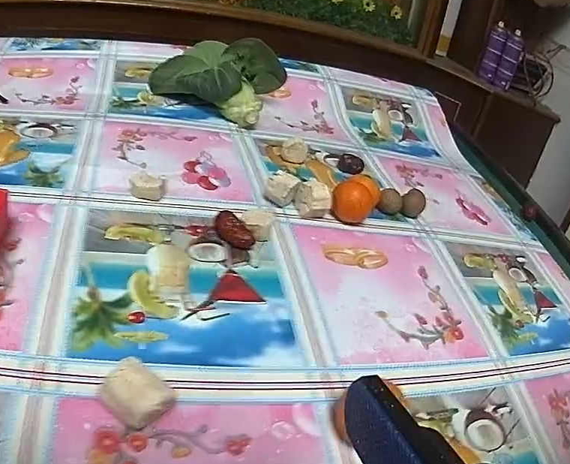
### Distance, the spot at 155,423 to the spot at 537,186?
(A) 177.0 centimetres
(B) 124.0 centimetres
(C) 360.9 centimetres
(D) 252.8 centimetres
(A)

### What depth would a depth sensor at the camera report for the spot at 155,423?
(A) 5.1 centimetres
(B) 33.6 centimetres
(C) 17.9 centimetres
(D) 9.5 centimetres
(C)

### I'd like the distance from the camera to the spot at 502,160.
(A) 149.9 centimetres
(B) 40.9 centimetres
(C) 78.3 centimetres
(A)

### Depth estimate for the spot at 172,163, please.
(A) 70.8 centimetres
(B) 9.1 centimetres
(C) 35.7 centimetres
(D) 18.0 centimetres
(C)

